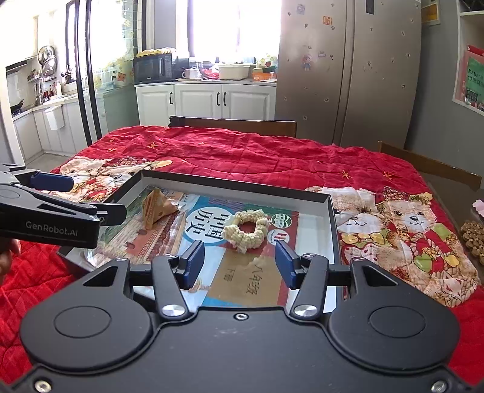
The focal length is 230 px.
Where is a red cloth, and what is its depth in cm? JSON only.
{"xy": [283, 161], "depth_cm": 48.7}
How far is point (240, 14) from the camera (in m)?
1.690
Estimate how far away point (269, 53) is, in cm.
176.6
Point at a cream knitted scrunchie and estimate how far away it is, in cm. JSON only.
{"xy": [237, 238], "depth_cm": 25.8}
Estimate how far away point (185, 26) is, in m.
1.817
